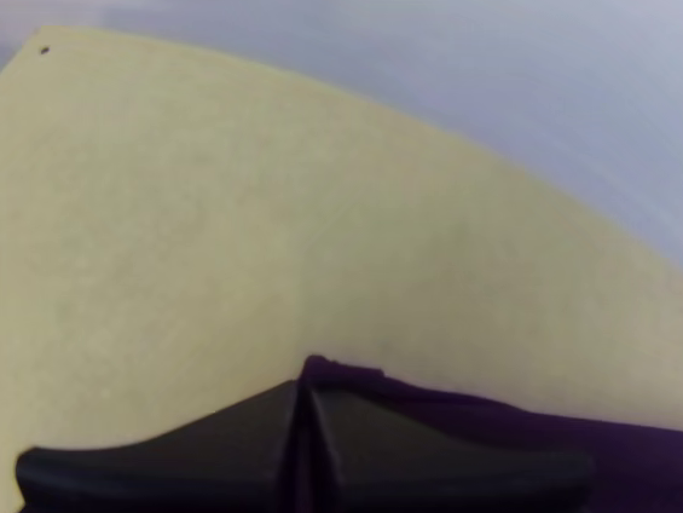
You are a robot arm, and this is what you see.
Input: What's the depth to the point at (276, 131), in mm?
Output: About 213 millimetres
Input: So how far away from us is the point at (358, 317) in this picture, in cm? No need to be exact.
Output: About 19 centimetres
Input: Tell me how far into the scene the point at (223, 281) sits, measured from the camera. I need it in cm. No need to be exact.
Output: About 18 centimetres
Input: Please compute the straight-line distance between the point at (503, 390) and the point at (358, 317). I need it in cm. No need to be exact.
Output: About 8 centimetres
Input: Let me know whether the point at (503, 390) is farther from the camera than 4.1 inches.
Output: Yes
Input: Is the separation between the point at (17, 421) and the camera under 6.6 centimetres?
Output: No
